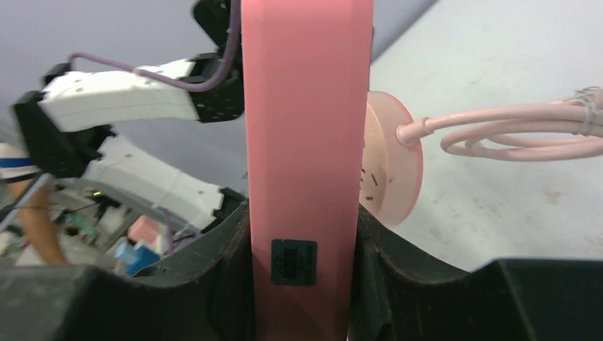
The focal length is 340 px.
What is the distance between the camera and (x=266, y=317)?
10.3 cm

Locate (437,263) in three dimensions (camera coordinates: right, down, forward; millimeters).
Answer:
(31, 21, 78)

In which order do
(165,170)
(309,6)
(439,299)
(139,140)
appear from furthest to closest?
(139,140) → (165,170) → (309,6) → (439,299)

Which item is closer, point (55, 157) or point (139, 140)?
point (55, 157)

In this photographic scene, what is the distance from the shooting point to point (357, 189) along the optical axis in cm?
8.9

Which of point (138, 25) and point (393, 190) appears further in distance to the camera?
point (138, 25)

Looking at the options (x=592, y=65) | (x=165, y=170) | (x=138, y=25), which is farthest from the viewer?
(x=138, y=25)

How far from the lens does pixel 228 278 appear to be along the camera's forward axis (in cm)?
7.9

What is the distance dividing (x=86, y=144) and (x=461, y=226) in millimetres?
499

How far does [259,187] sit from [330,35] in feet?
0.134

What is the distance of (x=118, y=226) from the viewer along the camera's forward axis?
1.348 metres

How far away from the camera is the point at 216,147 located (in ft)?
2.816

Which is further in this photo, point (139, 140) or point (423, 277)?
point (139, 140)

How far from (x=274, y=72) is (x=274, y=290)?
0.060 m

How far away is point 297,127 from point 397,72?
675 mm

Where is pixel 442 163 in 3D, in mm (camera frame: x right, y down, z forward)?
(204, -10, 489)

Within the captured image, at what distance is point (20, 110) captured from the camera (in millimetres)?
404

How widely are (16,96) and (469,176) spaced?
84.9 centimetres

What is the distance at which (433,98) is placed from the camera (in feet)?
1.898

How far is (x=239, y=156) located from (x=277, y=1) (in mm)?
827

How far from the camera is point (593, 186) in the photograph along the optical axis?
339 mm

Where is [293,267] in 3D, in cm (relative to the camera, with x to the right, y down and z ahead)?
(-0.2, 2.7, 9.6)

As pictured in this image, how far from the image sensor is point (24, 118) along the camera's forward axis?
41.1 cm
